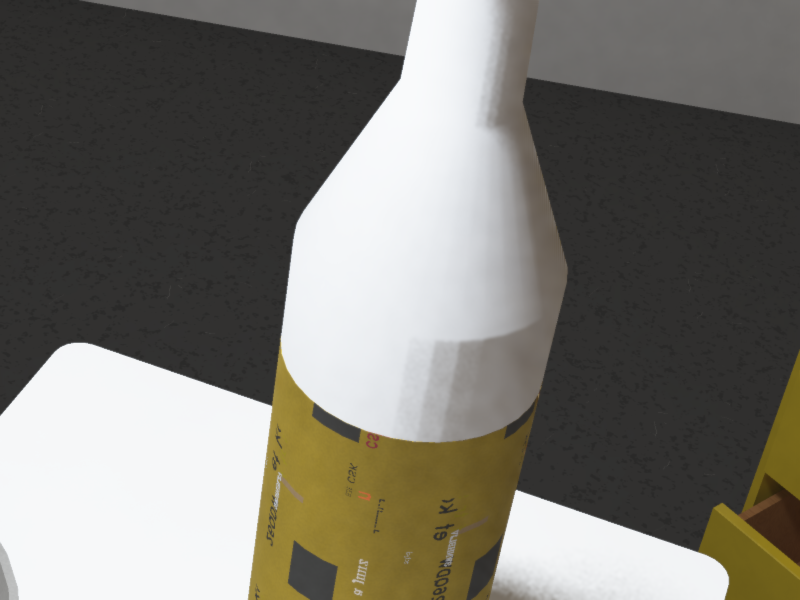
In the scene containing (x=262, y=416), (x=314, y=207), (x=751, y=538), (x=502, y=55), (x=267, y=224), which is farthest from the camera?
(x=267, y=224)

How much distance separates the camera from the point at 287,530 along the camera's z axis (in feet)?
1.719

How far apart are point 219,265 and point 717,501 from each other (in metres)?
0.693

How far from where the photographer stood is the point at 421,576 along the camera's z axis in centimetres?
51.7

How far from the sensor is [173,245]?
2.298 m

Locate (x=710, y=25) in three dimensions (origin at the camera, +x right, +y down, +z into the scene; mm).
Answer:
(466, -412, 2683)

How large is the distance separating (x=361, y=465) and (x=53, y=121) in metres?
2.070

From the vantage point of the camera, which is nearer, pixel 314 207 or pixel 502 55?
pixel 502 55

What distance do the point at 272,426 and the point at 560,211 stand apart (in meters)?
1.987

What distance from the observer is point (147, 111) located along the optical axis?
8.332 feet

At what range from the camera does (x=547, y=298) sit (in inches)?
18.75

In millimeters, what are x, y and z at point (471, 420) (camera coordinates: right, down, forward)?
(19, 33, 483)

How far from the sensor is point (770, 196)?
2.592 metres

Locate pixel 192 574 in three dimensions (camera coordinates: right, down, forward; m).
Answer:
(-0.074, 0.098, 0.636)

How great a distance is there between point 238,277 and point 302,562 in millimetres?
1752

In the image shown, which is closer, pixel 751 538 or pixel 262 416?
pixel 262 416

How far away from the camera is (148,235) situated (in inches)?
90.86

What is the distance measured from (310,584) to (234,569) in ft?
0.394

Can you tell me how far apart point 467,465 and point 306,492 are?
49 millimetres

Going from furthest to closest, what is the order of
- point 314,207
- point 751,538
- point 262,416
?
point 751,538 → point 262,416 → point 314,207

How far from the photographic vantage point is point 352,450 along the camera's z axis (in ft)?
1.607

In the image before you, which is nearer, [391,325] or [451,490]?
[391,325]

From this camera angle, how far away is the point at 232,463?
2.245ft
